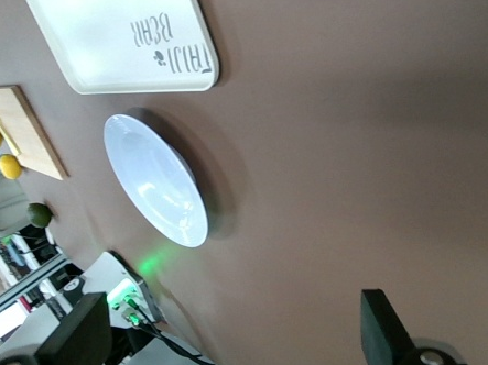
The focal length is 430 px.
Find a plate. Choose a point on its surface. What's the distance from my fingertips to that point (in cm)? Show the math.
Where the fingertips would meet: pixel (236, 296), depth ≈ 16.4 cm
Plate: pixel (155, 177), depth ≈ 65.0 cm
Forward = object depth − fingertip depth = 65.0 − 16.4 = 48.6 cm
Right of the fingertips ≈ -15.5 cm
Down from the fingertips ≈ -0.4 cm
Straight-line distance = √(forward² + right² + down²) = √(48.6² + (-15.5)² + (-0.4)²) = 51.0 cm
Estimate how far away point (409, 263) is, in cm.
38.7
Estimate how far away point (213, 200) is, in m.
0.583
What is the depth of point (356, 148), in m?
0.363
